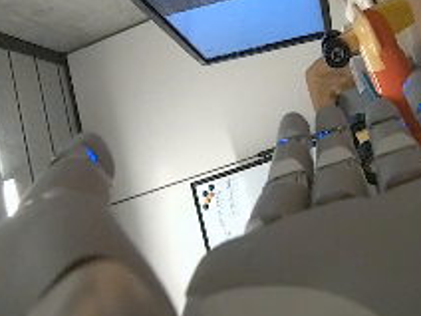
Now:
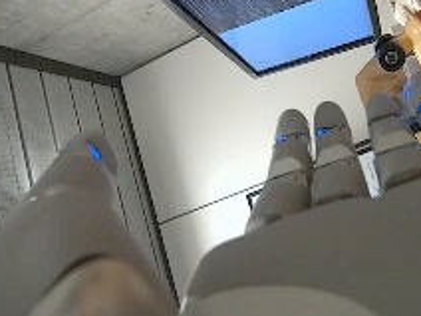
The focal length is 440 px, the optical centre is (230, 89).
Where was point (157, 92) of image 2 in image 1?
[104, 73]
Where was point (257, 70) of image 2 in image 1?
[205, 57]
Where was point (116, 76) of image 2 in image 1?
[61, 53]
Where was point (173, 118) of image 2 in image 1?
[121, 100]
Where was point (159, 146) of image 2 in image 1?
[104, 128]
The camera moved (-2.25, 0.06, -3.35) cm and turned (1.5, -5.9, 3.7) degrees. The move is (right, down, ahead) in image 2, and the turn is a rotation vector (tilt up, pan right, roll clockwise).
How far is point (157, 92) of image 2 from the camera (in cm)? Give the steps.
Match in image 1: (104, 73)
Lens distortion: small
Corrected for the turn = (104, 73) rotated by (-1.5, 5.9, -3.7) degrees = (151, 91)
Disparity in x = 151 - 157 = -6 px, too small to triangulate
Estimated depth: about 254.1 cm
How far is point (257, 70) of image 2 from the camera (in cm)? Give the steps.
Match in image 1: (205, 57)
Lens distortion: small
Corrected for the turn = (205, 57) rotated by (-1.5, 5.9, -3.7) degrees = (249, 69)
Disparity in x = 249 - 257 = -8 px, too small to triangulate
Estimated depth: about 120.4 cm
